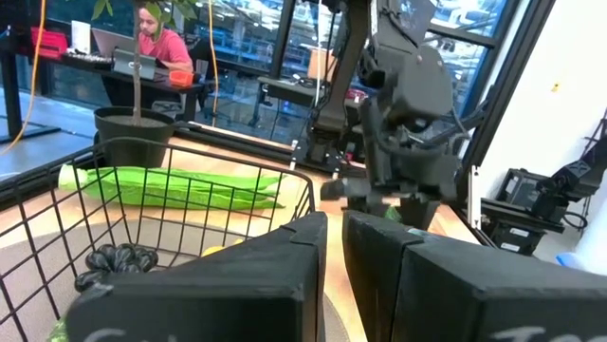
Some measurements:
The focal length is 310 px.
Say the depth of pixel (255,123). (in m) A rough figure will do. 3.4 metres
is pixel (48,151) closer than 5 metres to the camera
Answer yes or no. Yes
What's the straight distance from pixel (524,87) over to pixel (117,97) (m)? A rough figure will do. 4.0 metres
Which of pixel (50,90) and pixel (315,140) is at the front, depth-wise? Pixel (315,140)
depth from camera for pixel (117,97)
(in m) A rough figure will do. 2.3 metres
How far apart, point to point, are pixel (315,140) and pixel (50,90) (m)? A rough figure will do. 3.8 metres
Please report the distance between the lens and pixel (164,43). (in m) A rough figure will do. 2.3 metres
